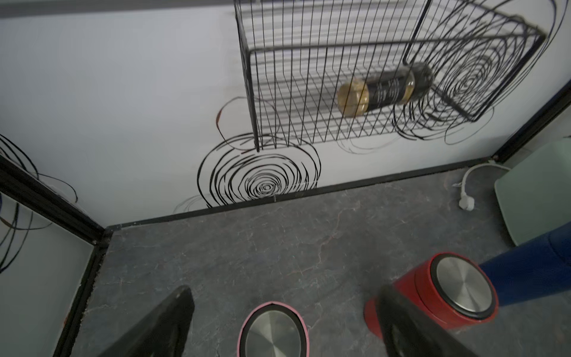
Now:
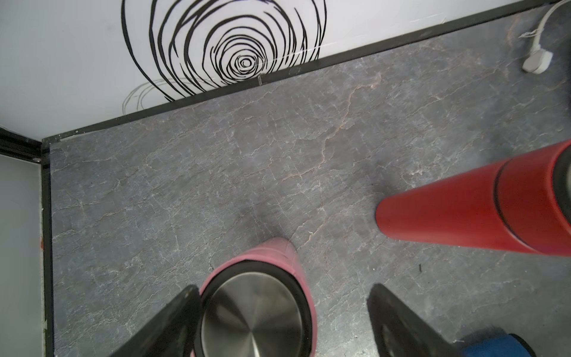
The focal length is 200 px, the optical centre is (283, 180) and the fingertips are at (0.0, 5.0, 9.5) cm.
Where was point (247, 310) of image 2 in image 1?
[270, 335]
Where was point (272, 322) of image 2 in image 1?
[285, 339]
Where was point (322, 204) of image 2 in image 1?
[318, 299]
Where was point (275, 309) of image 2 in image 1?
[286, 331]
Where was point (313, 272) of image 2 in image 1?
out of view
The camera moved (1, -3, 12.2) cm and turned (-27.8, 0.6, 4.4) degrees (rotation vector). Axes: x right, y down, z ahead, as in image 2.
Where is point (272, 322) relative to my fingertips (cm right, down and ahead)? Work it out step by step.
Match in image 1: (285, 339)
Lens distortion: small
With the camera's turn undone = (285, 339) rotated by (27.8, -0.6, -4.4) degrees = (289, 217)
Parallax in y = 217 − 322 = -105 px
Pixels from centre = 217 − 180 = 37 px
Depth = (focal length × move down − pixels from centre × move ahead) ÷ parallax = (200 × (-3) − 37 × 12.2) ÷ (-105) = (-600 − 451.4) ÷ (-105) = -1051.4 ÷ (-105) = 10.0 cm
Right of the camera ≈ -0.6 cm
Down from the camera ≈ 6.7 cm
Offset = (right, down, depth) − fingertips = (-0.6, 6.7, 10.0) − (0.0, 5.0, 9.5) = (-0.6, 1.7, 0.5) cm
If I closed now, would that point be between the fingertips? maybe
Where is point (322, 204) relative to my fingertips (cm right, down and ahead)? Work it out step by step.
Match in image 1: (318, 299)
Lens distortion: small, but non-square pixels can throw off triangulation
Estimated depth ≈ 32.6 cm
Right of the camera ≈ 6.3 cm
Down from the camera ≈ 3.7 cm
Offset = (right, down, depth) − fingertips = (6.3, 3.7, 32.6) − (0.0, 5.0, 9.5) = (6.3, -1.3, 23.1) cm
If I closed now, would that point be between the fingertips? no
